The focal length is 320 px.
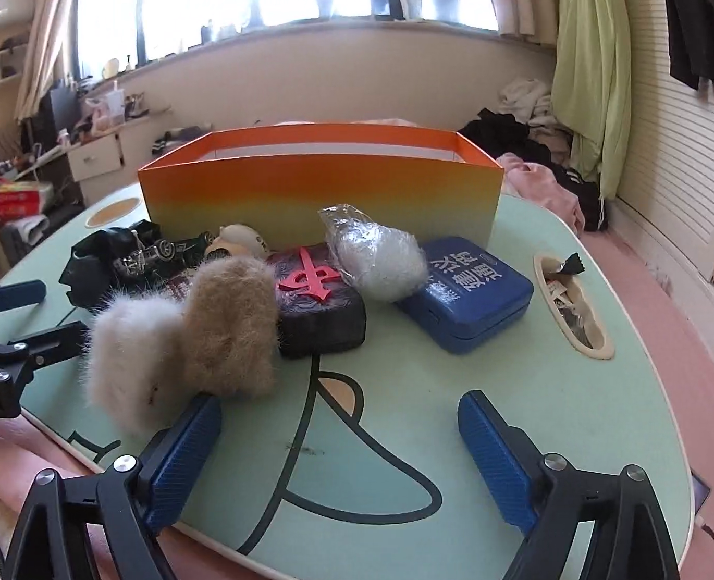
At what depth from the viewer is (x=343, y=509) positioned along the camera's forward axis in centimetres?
8.8

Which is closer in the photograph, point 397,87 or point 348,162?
point 348,162

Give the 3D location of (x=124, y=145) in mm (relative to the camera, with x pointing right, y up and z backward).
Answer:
(-929, 610, -963)

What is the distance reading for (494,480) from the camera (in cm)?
7.5

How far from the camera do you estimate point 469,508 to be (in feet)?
0.283

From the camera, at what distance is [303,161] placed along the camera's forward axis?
16.9 cm

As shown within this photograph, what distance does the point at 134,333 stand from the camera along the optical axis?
0.089 m

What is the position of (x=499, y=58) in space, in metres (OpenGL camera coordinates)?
(0.587, 0.938, -0.956)

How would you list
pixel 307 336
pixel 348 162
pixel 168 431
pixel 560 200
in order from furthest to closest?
pixel 560 200 → pixel 348 162 → pixel 307 336 → pixel 168 431

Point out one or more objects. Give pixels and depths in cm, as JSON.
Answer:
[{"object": "blue tin", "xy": [466, 292], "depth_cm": 14.7}, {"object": "raised red character", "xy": [313, 279], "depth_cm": 14.0}]

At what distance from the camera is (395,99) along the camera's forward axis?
1140 millimetres

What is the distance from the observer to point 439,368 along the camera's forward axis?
13.8 cm

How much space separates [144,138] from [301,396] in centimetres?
148.6

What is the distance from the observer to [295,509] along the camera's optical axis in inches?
3.42

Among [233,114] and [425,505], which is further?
[233,114]

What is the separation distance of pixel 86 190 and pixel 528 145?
1803mm

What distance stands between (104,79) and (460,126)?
71.66 inches

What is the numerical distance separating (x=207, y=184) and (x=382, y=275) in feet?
0.428
